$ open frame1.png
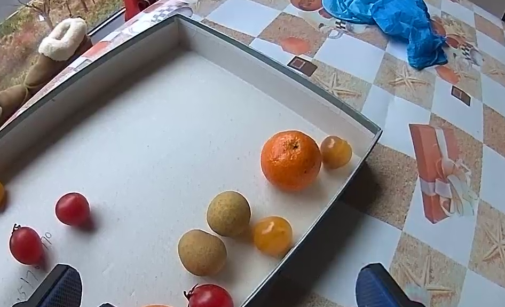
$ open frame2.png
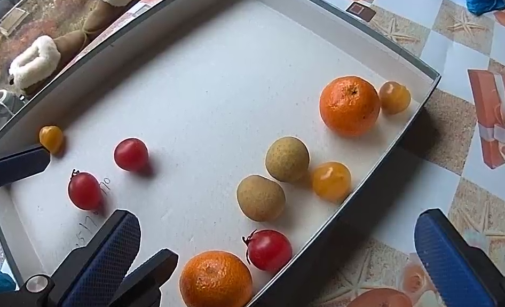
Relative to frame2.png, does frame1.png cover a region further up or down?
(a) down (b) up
(b) up
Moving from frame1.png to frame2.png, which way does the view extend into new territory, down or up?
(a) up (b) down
(b) down
